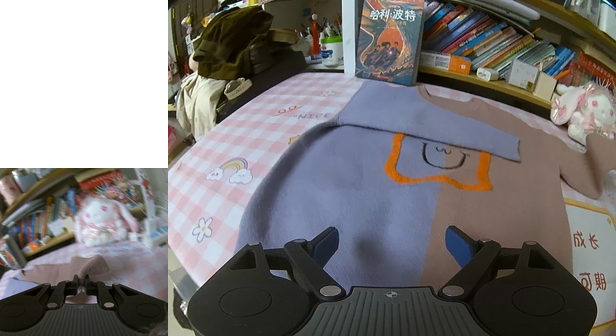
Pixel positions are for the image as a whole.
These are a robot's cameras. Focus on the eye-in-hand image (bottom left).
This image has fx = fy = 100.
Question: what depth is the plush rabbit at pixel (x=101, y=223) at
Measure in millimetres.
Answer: I'd say 294 millimetres.

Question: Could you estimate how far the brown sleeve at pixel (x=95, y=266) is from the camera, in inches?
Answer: Maybe 6.3 inches.

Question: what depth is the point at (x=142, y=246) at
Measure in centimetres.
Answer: 25.9 centimetres, roughly.

